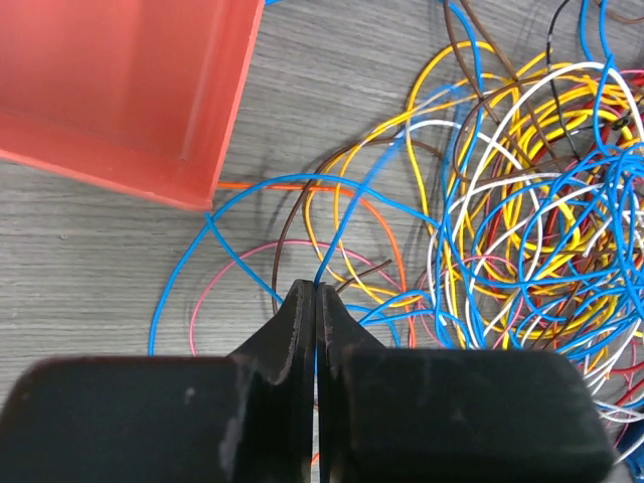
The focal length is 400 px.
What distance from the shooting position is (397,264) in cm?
17.8

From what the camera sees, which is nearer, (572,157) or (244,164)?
(244,164)

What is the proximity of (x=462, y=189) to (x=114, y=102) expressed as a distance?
0.144 metres

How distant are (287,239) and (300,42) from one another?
0.075m

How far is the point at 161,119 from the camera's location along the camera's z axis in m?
0.134

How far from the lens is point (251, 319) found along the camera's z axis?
0.171 m

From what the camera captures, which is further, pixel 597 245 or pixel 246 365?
pixel 597 245

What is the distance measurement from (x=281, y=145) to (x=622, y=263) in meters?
0.163

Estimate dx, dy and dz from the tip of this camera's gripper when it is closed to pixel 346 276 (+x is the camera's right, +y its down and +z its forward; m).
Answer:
(0.014, -0.003, 0.032)

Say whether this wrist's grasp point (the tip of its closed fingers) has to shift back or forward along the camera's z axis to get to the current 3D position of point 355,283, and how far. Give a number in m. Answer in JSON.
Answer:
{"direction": "forward", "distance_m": 0.034}

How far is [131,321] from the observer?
0.153m

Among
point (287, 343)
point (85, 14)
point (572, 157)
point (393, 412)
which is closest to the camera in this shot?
point (393, 412)

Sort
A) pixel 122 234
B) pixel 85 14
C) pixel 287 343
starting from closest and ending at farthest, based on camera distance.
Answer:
1. pixel 287 343
2. pixel 85 14
3. pixel 122 234

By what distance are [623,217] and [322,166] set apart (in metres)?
0.160

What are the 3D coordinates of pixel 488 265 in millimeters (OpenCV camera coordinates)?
(84, 11, 200)

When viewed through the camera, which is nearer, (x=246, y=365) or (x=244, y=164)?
(x=246, y=365)

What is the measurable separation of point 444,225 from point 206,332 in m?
0.113

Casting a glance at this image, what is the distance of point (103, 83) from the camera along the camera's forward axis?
125mm

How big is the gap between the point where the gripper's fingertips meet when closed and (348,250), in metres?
0.034

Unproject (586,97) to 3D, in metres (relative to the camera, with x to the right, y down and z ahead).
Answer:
(0.128, -0.071, 0.190)

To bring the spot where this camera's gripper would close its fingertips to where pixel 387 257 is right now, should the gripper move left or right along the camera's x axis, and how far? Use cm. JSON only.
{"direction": "right", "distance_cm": 3.4}

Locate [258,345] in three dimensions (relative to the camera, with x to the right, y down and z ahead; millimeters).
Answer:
(-14, 22, 85)

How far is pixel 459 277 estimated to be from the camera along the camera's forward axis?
19.9cm

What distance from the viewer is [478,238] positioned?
0.189 meters

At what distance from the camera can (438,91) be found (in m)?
0.167

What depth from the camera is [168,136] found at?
0.137m

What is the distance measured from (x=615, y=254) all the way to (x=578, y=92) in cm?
8.6
